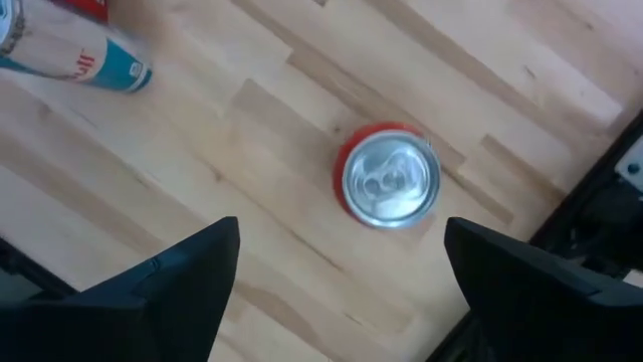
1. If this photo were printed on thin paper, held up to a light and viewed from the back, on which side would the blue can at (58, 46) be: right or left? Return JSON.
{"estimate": "right"}
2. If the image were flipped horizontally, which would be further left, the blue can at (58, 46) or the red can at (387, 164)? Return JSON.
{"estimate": "the red can"}
